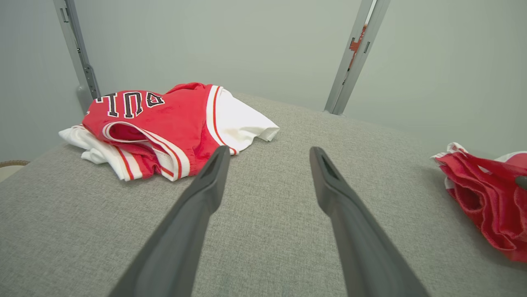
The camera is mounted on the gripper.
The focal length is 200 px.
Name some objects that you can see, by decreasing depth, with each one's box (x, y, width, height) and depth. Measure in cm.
red white jersey: [59, 82, 220, 99]; 24.5 cm
red cloth: [82, 82, 139, 98]; 24.2 cm

